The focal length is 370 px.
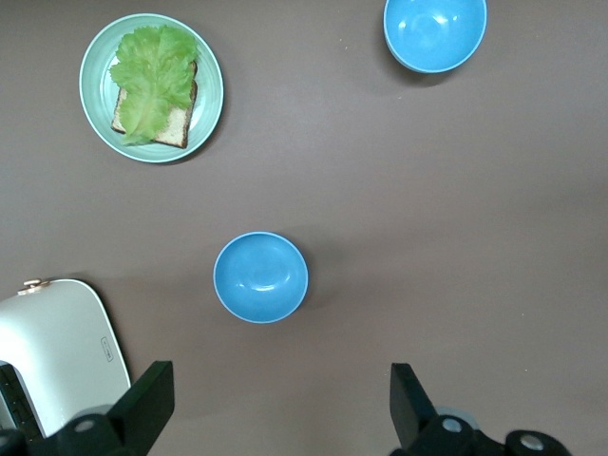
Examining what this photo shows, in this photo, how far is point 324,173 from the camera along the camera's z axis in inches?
21.81

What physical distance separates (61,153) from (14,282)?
220mm

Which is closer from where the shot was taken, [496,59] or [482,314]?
[496,59]

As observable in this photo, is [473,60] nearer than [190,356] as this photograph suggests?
Yes

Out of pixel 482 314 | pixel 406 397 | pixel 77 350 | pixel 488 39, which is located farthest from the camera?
pixel 482 314

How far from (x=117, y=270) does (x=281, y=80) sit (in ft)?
1.261

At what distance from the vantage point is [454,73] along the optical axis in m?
0.534

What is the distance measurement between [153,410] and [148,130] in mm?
466

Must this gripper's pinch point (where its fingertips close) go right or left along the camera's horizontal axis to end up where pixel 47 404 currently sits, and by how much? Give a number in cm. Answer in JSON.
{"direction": "left", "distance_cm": 30.0}

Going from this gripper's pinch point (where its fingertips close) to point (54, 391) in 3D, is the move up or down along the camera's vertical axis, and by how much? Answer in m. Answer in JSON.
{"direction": "down", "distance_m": 0.131}

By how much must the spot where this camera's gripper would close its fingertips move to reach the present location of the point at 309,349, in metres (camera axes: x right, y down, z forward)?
(0.014, 0.127, 0.432)

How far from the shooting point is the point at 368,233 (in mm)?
569

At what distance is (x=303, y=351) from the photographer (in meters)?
0.597

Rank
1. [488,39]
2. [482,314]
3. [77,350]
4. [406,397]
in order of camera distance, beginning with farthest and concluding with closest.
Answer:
[482,314] → [488,39] → [77,350] → [406,397]

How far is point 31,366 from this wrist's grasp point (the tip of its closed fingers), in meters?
0.419

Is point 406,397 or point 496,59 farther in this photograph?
point 496,59

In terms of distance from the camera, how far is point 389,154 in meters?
0.550

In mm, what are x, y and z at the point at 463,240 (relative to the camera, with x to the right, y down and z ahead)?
(243, 14, 571)

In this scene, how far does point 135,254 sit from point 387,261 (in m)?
0.392

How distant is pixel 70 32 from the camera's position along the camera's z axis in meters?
0.520

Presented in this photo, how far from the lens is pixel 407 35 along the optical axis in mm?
518

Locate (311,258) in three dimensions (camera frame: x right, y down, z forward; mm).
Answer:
(6, 42, 574)

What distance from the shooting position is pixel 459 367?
1.980 feet

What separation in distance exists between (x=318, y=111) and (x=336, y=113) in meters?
0.027

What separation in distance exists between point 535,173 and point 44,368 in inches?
28.26

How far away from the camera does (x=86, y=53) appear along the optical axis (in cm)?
50.0

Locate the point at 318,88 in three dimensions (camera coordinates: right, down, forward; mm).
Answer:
(17, -209, 535)
